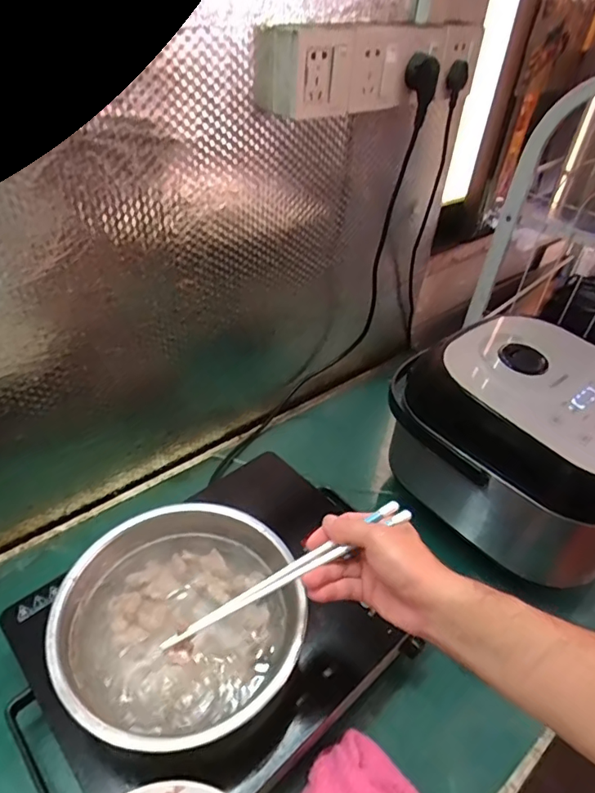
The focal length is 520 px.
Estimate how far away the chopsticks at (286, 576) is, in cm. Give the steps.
Opposite edges: (161, 651), (405, 509)
True span ≈ 25.2 cm
Span in pixels = √((405 - 161)² + (651 - 509)²) = 282 px
Distance = focal length · true span / span in pixels = 520 · 25.2 / 282 = 46.5 cm
